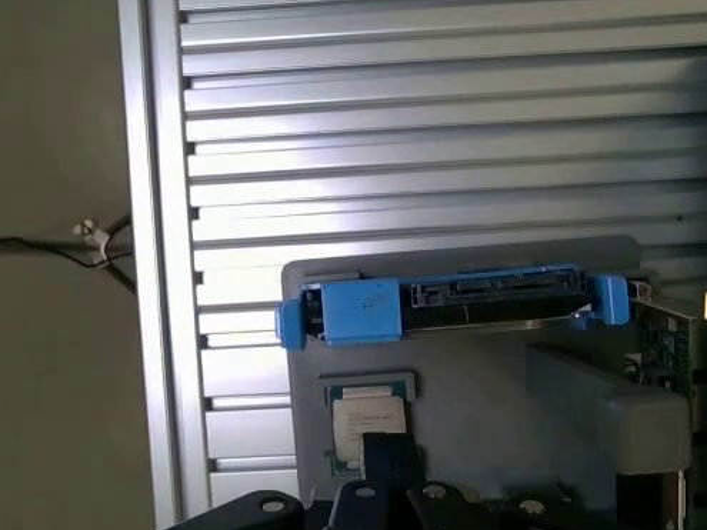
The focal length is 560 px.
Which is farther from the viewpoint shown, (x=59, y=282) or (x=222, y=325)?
(x=59, y=282)

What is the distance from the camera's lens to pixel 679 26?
34.4 centimetres

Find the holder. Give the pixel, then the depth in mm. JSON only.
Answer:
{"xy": [502, 386], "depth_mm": 336}

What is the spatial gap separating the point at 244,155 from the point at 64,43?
103.7 centimetres

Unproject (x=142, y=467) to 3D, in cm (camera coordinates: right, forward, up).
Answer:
(-45.4, 117.3, -43.5)

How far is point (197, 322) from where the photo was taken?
13.57 inches

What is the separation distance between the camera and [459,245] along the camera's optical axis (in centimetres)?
34.6

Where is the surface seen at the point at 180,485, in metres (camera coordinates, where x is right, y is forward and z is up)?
(-0.109, 0.347, -0.139)

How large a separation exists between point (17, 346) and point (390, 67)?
1.14 m

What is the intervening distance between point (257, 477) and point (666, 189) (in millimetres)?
307

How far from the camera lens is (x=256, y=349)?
343 mm

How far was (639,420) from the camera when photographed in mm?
200

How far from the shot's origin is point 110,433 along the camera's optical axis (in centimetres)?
115.5

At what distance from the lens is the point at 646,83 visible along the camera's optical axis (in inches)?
13.59

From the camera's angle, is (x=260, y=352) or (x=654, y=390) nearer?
(x=654, y=390)

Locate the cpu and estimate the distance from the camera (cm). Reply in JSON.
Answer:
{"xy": [354, 422], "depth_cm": 32.2}

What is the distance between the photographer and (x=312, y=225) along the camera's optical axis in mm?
345

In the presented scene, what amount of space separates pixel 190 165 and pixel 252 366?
5.08 inches

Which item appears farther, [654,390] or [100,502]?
[100,502]

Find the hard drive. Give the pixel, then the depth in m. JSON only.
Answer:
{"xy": [457, 299], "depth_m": 0.190}
